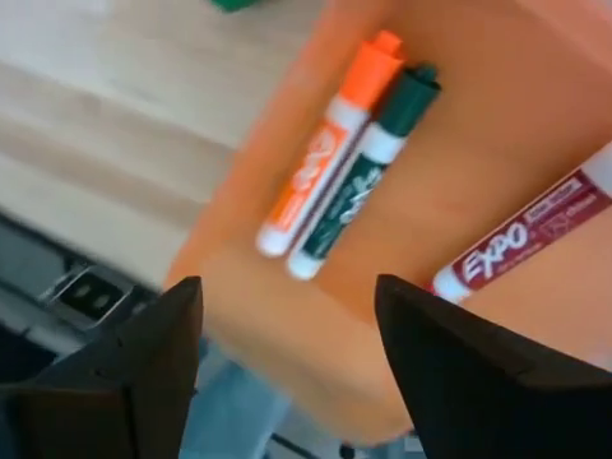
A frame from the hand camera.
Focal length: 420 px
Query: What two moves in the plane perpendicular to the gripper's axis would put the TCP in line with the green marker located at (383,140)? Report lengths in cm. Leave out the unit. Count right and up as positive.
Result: 4.1, 2.9
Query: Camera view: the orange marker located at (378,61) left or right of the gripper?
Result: right
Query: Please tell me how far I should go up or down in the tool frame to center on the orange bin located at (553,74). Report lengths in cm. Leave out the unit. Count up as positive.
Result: 5.5
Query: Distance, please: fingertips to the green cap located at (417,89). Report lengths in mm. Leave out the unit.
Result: 99
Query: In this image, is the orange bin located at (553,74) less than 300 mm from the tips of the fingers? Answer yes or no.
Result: yes
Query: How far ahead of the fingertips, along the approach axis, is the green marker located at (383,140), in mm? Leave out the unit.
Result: 76
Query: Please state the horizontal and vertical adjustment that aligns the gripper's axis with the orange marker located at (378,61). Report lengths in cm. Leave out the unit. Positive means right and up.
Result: 3.6, 6.0
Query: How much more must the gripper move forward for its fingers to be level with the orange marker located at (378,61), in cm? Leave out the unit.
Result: 7.7
